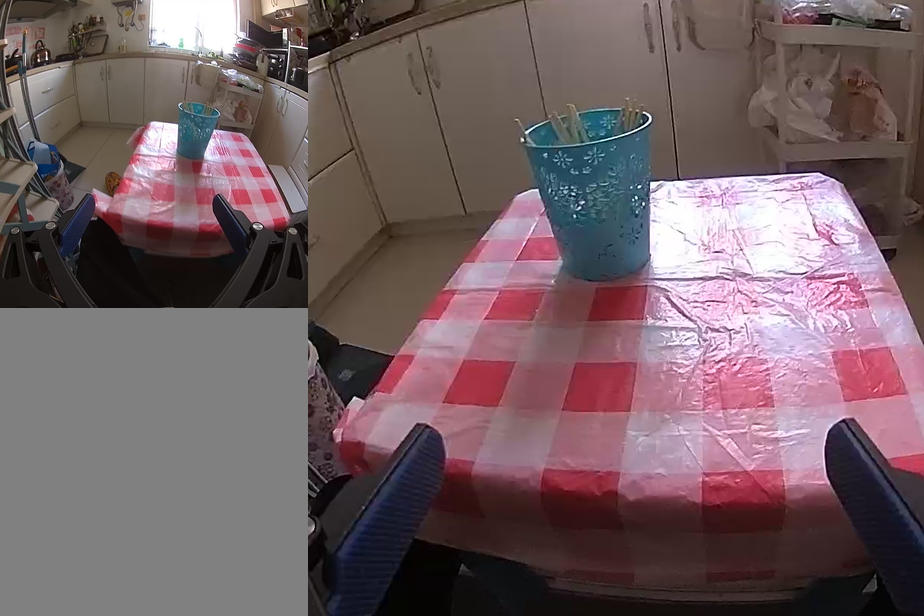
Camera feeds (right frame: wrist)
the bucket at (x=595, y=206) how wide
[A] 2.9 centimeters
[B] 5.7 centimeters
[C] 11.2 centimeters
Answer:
C
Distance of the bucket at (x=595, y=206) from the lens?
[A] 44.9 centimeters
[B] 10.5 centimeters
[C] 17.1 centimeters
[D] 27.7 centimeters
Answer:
A
